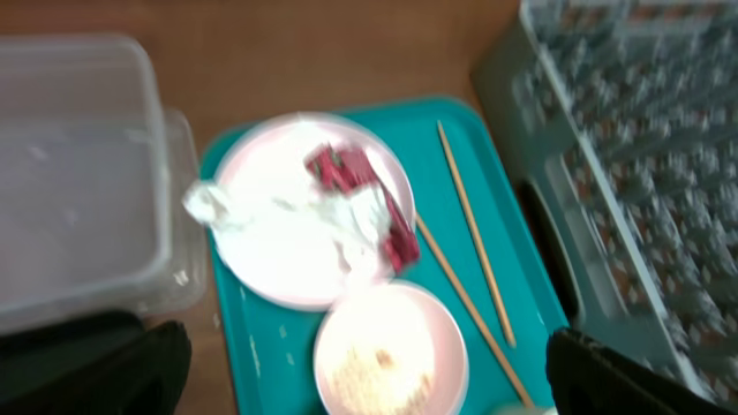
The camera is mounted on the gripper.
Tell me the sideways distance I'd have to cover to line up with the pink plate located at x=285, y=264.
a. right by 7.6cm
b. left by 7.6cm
b

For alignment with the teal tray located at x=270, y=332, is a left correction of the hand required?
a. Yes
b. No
a

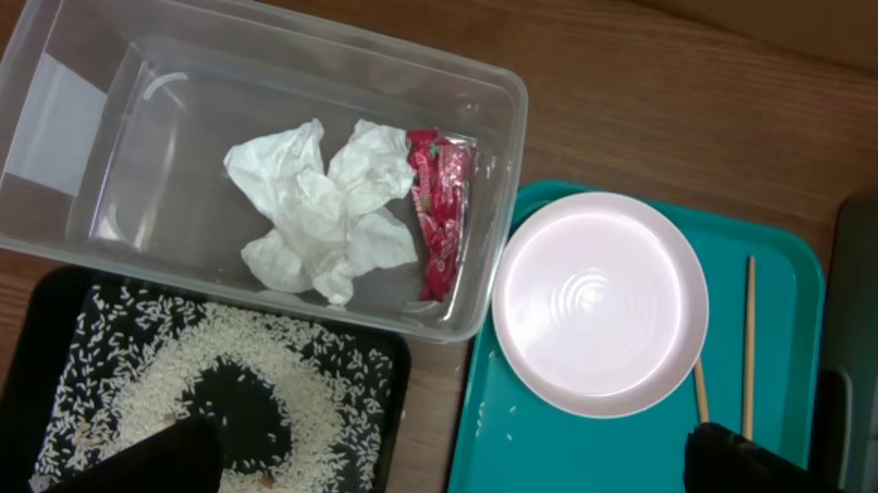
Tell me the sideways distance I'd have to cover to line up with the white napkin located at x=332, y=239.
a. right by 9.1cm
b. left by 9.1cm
b

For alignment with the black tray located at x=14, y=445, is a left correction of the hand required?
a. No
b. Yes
b

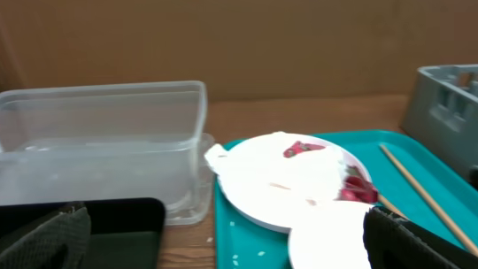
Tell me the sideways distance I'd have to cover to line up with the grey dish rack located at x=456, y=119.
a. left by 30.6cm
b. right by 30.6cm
b

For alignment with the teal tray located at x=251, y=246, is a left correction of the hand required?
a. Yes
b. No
b

